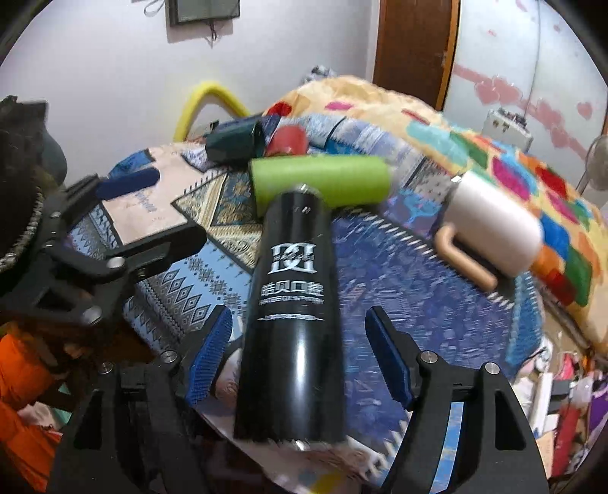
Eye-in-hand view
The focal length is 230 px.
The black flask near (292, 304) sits 13 centimetres from the camera.
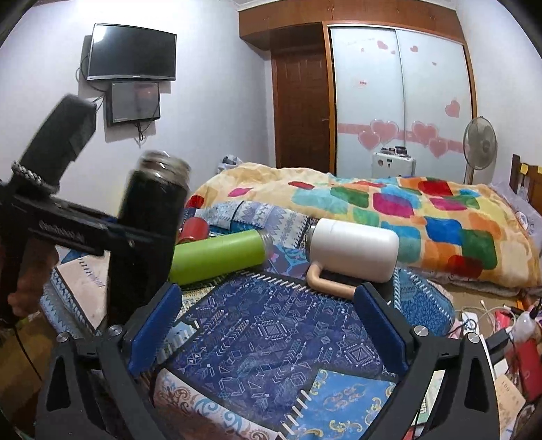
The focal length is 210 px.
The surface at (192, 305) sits 27 centimetres from the camera.
